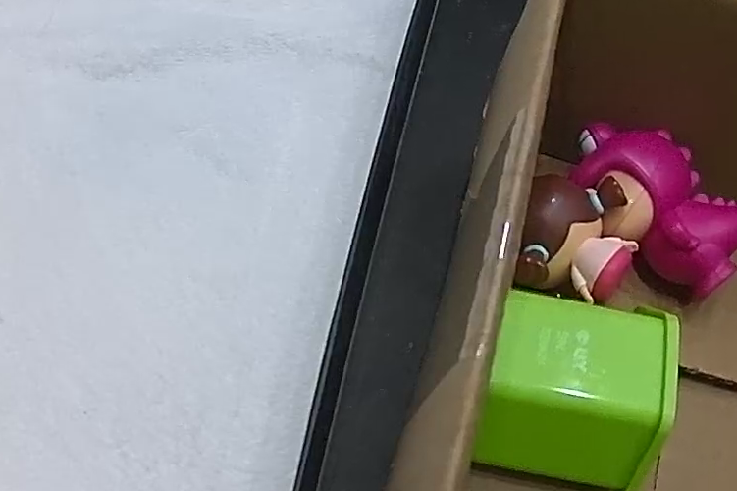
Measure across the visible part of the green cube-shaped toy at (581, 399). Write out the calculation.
True size: about 4.8 cm
Edge pixels: (563, 479), (602, 308)
Apparent size = sqrt((602 - 563)^2 + (479 - 308)^2) = 175 px
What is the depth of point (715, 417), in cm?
22.9
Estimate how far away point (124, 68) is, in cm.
27.2
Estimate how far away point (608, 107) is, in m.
0.227
